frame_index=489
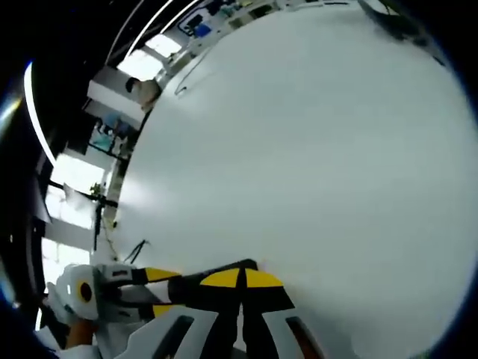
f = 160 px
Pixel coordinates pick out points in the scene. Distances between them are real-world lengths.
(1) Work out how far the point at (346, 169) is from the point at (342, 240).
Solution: 0.057 m
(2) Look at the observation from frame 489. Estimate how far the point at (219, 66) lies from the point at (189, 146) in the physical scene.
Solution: 0.309 m
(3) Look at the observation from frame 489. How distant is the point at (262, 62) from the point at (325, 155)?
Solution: 0.252 m
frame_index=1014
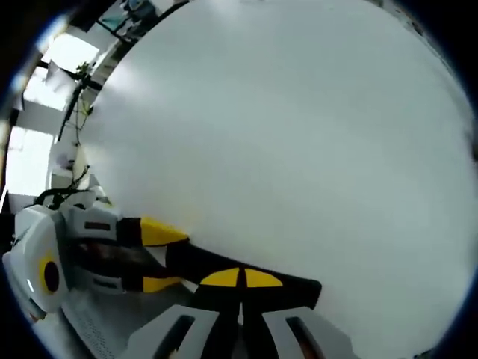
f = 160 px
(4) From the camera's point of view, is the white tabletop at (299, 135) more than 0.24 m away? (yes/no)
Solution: No
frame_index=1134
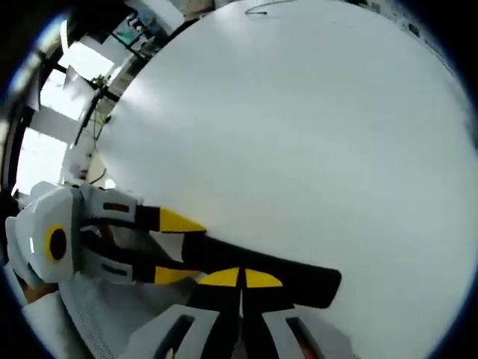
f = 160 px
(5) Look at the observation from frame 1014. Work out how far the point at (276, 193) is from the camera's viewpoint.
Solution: 0.133 m
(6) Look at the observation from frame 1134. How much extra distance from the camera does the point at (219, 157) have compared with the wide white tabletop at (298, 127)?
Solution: 0.027 m
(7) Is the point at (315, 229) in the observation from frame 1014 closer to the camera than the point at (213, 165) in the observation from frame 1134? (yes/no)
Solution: Yes
